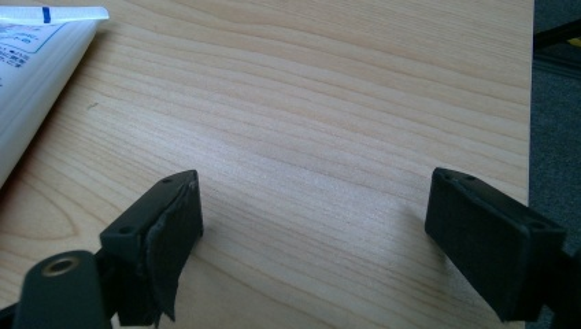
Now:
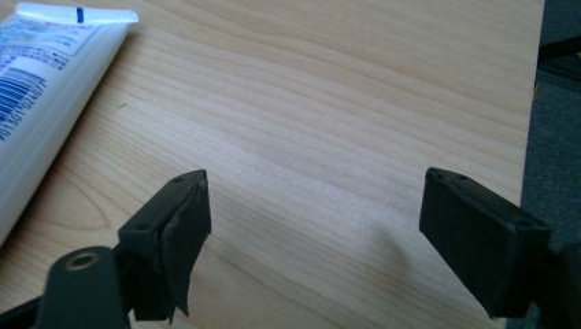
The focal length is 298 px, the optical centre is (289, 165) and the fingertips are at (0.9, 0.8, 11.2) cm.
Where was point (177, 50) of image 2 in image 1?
[151, 45]
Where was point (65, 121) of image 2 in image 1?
[26, 122]
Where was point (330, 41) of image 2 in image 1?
[313, 27]
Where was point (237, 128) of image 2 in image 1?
[217, 121]
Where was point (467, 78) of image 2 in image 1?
[461, 55]
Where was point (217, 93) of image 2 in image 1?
[194, 87]
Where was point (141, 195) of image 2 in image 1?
[114, 198]
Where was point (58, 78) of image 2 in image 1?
[16, 77]
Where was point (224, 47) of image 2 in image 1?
[200, 39]
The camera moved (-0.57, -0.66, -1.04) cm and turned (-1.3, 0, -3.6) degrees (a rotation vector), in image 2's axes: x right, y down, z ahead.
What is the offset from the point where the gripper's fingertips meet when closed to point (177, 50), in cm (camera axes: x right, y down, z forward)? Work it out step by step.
In image 1: (151, 45)
Lens distortion: small
With the camera's turn undone = (151, 45) rotated by (1.3, 0, 3.6) degrees = (158, 29)
Shift in y = 29 - 50 = -21 px
Pixels from centre = 29 - 165 = -136 px
Depth = (focal length * move down - pixels from centre * move ahead) / shift = (298 * (-0.66) - (-136) * (-1.04)) / (-21) = (-196.68 - 141.44) / (-21) = -338.12 / (-21) = 16.1 cm
Right of the camera = (x - centre x) * depth / focal length = (177 - 289) * 16.1 / 298 = -6.1 cm
Down from the camera = (y - centre y) * depth / focal length = (50 - 165) * 16.1 / 298 = -6.2 cm
From the fingertips = (right, down, depth) - fingertips = (-6.1, -6.2, 16.1) - (0.9, 0.8, 11.2) = (-7.0, -7.0, 4.9) cm
Would the fingertips close on that exact spot? no
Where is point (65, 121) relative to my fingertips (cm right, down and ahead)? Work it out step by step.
In image 1: (26, 122)
Lens distortion: small
With the camera's turn undone = (26, 122) rotated by (1.3, 0, 3.6) degrees = (28, 99)
Shift in x = 28 - 65 = -37 px
Pixels from centre = 28 - 289 = -261 px
Depth = (focal length * move right - pixels from centre * move ahead) / shift = (298 * (-0.57) - (-261) * (-1.04)) / (-37) = (-169.86 - 271.44) / (-37) = -441.3 / (-37) = 11.9 cm
Right of the camera = (x - centre x) * depth / focal length = (65 - 289) * 11.9 / 298 = -8.9 cm
Down from the camera = (y - centre y) * depth / focal length = (121 - 165) * 11.9 / 298 = -1.8 cm
From the fingertips = (right, down, depth) - fingertips = (-8.9, -1.8, 11.9) - (0.9, 0.8, 11.2) = (-9.8, -2.6, 0.7) cm
Would the fingertips close on that exact spot? no
